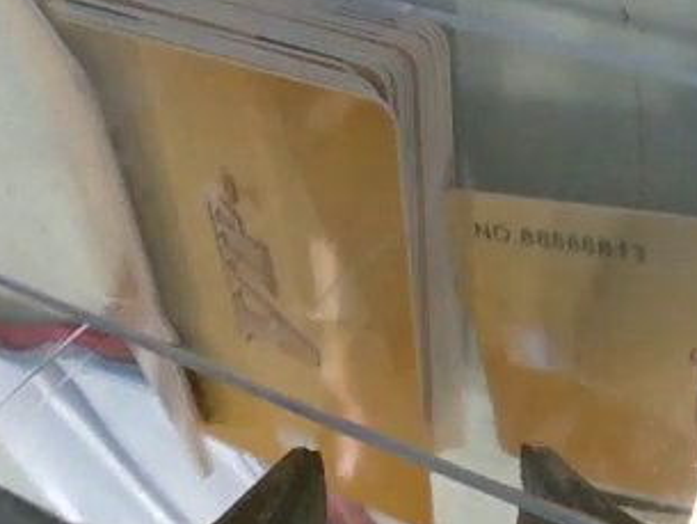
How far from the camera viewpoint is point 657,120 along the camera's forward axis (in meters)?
0.12

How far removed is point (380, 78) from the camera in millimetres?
124

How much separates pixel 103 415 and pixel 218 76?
0.16 m

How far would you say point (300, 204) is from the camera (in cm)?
13.7

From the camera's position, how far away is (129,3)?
0.473ft

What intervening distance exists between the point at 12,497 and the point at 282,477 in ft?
1.20

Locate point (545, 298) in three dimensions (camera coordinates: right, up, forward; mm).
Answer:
(28, -5, 139)

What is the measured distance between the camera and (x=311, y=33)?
0.13 meters

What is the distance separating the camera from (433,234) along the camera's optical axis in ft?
0.45

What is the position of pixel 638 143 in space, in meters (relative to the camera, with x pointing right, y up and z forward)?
(0.037, 0.015, 0.123)

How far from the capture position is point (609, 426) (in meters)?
0.15

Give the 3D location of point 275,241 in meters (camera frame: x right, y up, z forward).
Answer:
(-0.010, 0.003, 0.142)

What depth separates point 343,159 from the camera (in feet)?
0.43

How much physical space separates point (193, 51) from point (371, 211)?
32 mm

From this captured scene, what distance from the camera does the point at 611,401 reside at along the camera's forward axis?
144 mm
